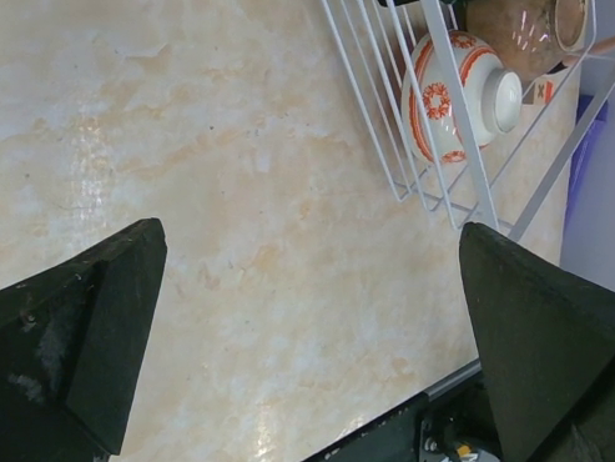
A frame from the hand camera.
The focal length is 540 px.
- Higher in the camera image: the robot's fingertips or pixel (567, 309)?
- The robot's fingertips.
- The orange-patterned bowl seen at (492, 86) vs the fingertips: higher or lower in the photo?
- Higher.
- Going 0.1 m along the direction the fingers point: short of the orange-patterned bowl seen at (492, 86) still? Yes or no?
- Yes.
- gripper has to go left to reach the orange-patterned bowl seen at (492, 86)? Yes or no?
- No.
